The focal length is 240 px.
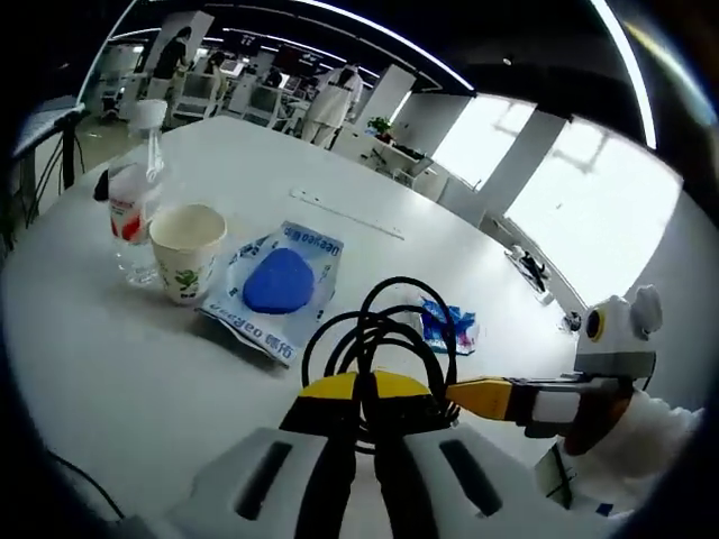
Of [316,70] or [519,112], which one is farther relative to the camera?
[519,112]

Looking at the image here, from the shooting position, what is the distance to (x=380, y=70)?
4.410 meters

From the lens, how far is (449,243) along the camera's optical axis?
0.773 meters

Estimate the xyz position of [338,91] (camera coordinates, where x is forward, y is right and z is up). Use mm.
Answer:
(2039, -297, 1916)

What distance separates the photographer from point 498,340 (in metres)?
0.446

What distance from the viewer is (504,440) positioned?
0.236 m

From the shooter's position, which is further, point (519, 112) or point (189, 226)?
point (519, 112)

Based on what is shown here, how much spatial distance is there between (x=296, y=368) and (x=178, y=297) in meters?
0.137

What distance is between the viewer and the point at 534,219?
218.4cm

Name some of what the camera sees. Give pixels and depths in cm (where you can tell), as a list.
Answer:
- water bottle [137,202]
- white table [135,370]
- paper cup [187,252]: 14.4 cm
- coiled black cable [389,331]
- small blue-and-pink packet [461,322]: 36.9 cm

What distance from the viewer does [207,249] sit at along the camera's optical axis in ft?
0.527

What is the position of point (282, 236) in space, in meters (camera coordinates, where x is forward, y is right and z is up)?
(0.327, -0.121, 0.046)

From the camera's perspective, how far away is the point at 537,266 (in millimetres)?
1331

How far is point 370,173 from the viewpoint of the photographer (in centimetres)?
97.9

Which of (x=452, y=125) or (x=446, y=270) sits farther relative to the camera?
(x=452, y=125)

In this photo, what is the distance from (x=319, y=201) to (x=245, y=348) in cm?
38.7

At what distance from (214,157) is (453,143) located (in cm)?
444.7

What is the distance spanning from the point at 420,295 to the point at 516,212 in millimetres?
2763
